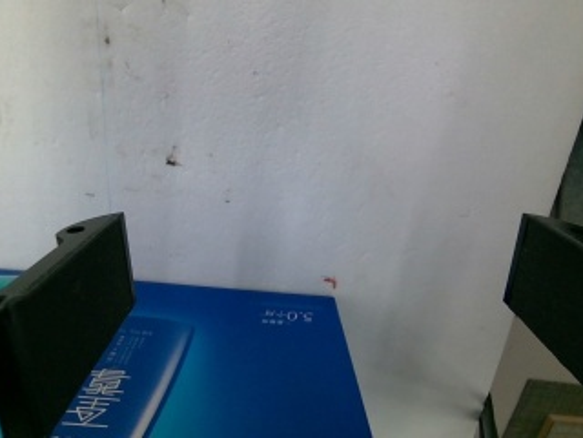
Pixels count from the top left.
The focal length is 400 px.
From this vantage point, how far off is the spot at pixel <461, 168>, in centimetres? 26.2 centimetres
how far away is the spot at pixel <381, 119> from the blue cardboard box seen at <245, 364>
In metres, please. 0.165 metres
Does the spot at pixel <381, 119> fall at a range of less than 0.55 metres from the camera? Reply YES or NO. YES
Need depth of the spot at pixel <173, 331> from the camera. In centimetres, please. 22.9 centimetres
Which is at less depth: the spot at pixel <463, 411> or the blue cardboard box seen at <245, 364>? the blue cardboard box seen at <245, 364>
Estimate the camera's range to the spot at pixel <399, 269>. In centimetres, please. 28.4 centimetres
